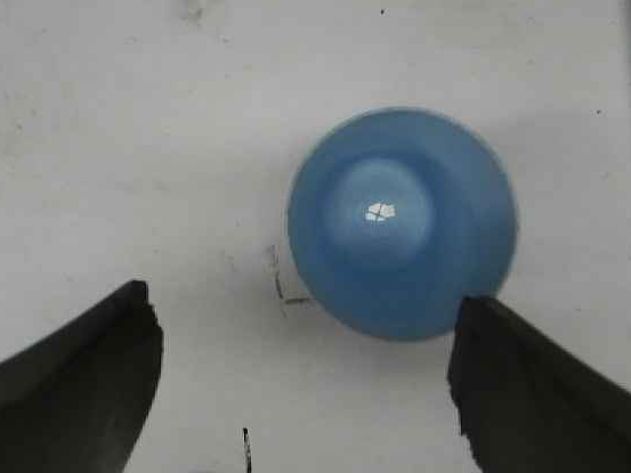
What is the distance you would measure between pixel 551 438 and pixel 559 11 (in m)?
0.234

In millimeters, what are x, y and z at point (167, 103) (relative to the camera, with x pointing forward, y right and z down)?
(261, -70, -63)

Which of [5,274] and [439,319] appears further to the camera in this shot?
[5,274]

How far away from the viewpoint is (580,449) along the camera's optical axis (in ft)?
0.251

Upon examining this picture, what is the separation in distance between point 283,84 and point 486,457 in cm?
19.7

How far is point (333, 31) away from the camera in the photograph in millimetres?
259

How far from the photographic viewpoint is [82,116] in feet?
0.860

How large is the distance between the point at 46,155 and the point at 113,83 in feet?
0.151

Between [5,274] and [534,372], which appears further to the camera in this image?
[5,274]

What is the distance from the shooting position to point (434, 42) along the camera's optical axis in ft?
0.849

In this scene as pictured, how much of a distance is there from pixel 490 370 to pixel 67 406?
7.0cm

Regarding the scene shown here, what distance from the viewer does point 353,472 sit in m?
0.269

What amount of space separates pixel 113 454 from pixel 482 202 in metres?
0.158

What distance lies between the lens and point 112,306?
10.1 centimetres

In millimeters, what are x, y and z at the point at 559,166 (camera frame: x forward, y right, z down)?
(261, 114, -33)

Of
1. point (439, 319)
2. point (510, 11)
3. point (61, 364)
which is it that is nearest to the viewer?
point (61, 364)

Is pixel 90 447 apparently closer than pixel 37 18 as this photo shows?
Yes

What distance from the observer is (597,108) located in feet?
0.851

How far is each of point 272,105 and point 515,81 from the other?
114 millimetres

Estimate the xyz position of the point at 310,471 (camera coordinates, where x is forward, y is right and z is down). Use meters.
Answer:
(0.270, -0.002, 0.109)

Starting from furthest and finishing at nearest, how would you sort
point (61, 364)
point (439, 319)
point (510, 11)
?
point (510, 11)
point (439, 319)
point (61, 364)

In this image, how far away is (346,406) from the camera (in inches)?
10.56

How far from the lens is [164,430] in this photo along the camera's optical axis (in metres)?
0.269
